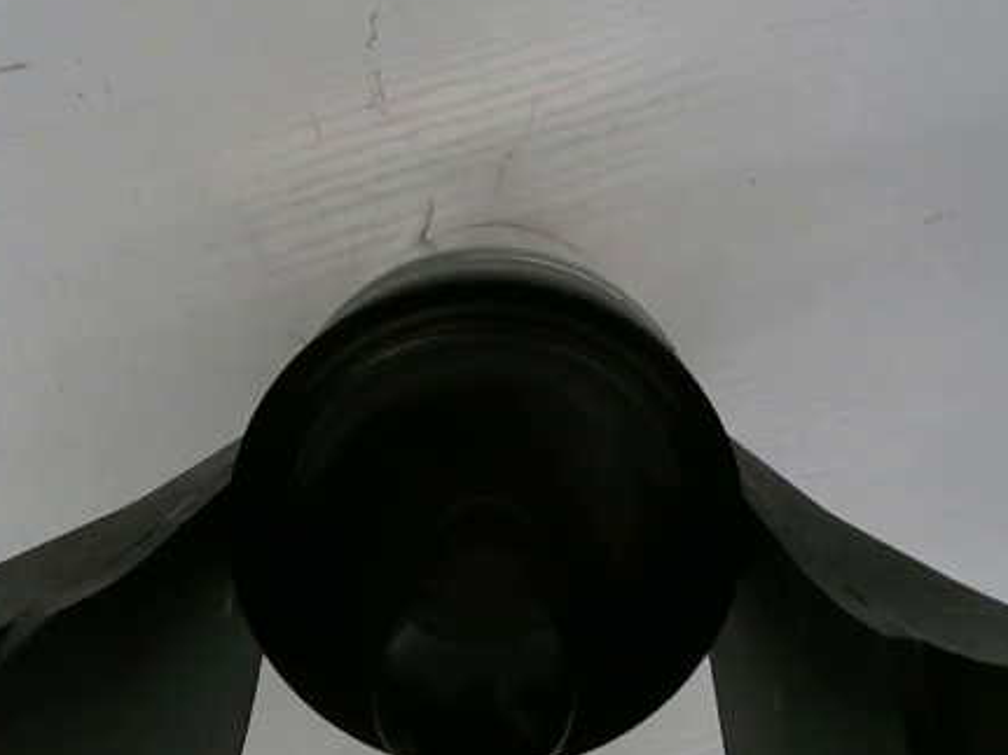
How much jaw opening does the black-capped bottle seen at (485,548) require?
The width across the black-capped bottle seen at (485,548) works out to 6 cm.
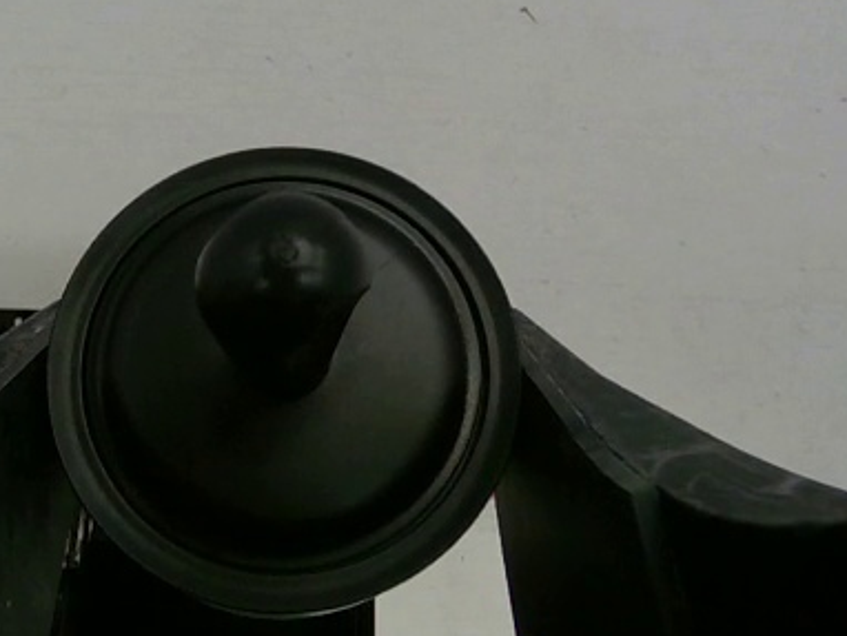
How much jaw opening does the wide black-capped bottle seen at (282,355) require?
The width across the wide black-capped bottle seen at (282,355) works out to 6 cm.
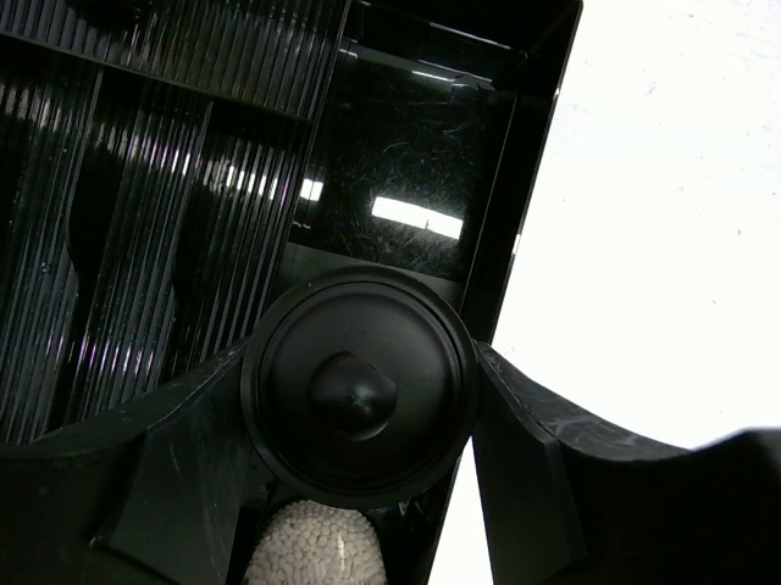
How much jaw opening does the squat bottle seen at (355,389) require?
The width across the squat bottle seen at (355,389) works out to 6 cm.
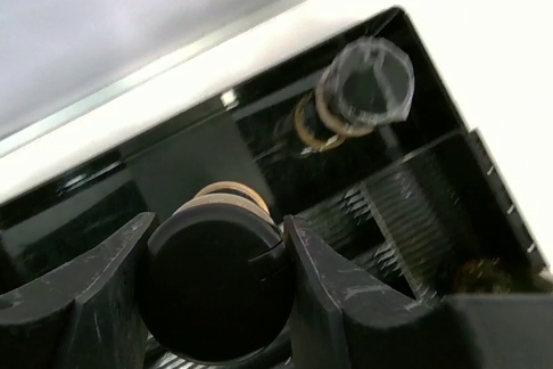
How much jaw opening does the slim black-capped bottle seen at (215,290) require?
The width across the slim black-capped bottle seen at (215,290) works out to 4 cm.
